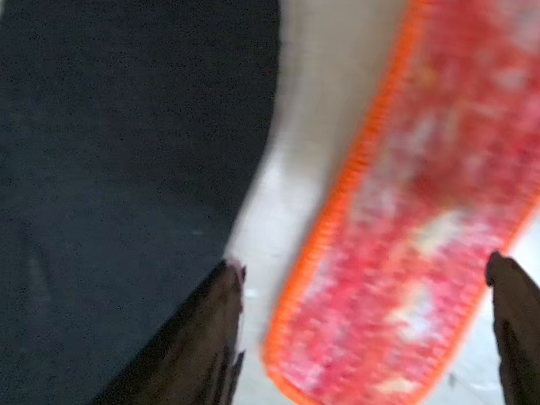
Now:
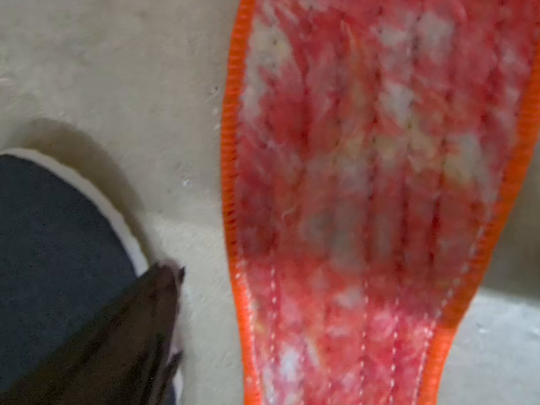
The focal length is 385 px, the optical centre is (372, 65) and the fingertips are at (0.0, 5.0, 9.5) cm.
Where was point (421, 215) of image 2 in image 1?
out of view
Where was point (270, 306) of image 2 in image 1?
[430, 65]
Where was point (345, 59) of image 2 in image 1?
out of view
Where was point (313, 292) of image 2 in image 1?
[476, 63]
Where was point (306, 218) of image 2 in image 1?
out of view
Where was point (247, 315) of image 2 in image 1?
[402, 67]
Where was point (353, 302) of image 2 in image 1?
[512, 84]
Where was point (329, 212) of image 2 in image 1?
out of view
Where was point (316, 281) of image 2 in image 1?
[485, 54]
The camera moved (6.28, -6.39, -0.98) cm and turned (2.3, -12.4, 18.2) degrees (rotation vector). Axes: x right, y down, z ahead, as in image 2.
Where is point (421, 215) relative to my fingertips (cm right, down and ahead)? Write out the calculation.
Same point in image 1: out of view, so can't triangulate
Estimated depth ≈ 9.1 cm
Right of the camera ≈ 1.2 cm
Down from the camera ≈ 3.3 cm
From the fingertips = (right, down, depth) - fingertips = (1.2, 3.3, 9.1) - (0.0, 5.0, 9.5) = (1.2, -1.7, -0.4) cm
Would closing now pinch that exact spot? maybe
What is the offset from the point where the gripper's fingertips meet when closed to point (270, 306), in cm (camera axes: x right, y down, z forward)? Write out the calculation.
Same point in image 1: (430, 65)
Lens distortion: small
Corrected for the turn = (430, 65) rotated by (-2.3, 12.4, -18.2) degrees = (517, 48)
Parallax in y = 48 - 306 = -258 px
Pixels from centre = 48 - 65 = -17 px
Depth = (focal length × move down - pixels from centre × move ahead) / parallax = (385 × (-6.39) - (-17) × (-0.98)) / (-258) = (-2460.15 - 16.66) / (-258) = -2476.81 / (-258) = 9.6 cm
Right of the camera ≈ -2.5 cm
Down from the camera ≈ 5.6 cm
From the fingertips = (right, down, depth) - fingertips = (-2.5, 5.6, 9.6) - (0.0, 5.0, 9.5) = (-2.5, 0.6, 0.1) cm
Would closing now pinch that exact spot? maybe
